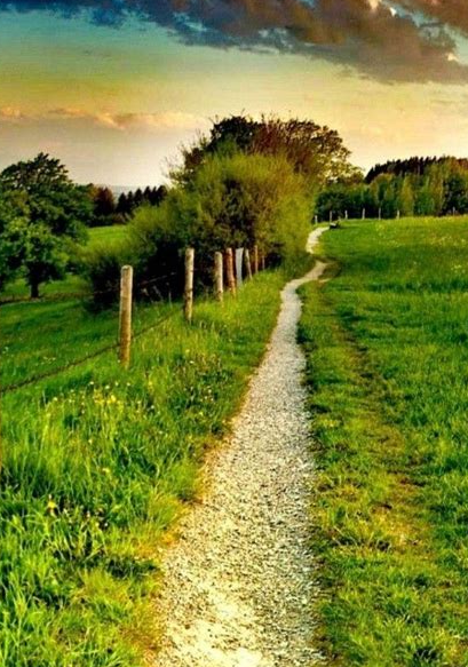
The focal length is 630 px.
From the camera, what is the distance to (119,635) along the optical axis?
3.79m

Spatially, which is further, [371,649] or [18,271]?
[18,271]

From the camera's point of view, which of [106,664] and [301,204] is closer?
[106,664]

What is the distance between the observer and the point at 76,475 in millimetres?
5290

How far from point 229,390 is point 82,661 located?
19.2 feet

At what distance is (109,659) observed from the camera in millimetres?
3533

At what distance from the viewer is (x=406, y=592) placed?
4.20 meters

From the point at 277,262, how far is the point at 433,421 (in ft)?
83.3

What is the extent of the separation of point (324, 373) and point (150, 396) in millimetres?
3399

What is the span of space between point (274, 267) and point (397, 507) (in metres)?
26.5

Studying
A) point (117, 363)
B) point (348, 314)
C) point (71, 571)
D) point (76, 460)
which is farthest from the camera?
point (348, 314)

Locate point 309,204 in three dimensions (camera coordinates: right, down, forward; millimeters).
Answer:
(4055, -6944, 33458)

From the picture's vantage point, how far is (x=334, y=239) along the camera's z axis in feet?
161

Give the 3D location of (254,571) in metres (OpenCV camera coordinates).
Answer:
(0.15, 1.75, 4.68)

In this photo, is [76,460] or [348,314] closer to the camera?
[76,460]

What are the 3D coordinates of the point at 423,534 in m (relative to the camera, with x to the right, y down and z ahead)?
(1.51, 1.59, 5.02)

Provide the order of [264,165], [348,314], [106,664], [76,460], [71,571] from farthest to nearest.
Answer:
[264,165], [348,314], [76,460], [71,571], [106,664]

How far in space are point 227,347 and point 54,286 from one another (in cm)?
4732

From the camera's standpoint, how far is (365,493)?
5678 millimetres

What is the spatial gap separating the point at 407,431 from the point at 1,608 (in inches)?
195

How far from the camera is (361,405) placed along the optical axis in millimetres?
8490

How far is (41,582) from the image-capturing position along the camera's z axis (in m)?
4.00

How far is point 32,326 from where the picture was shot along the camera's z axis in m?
34.8
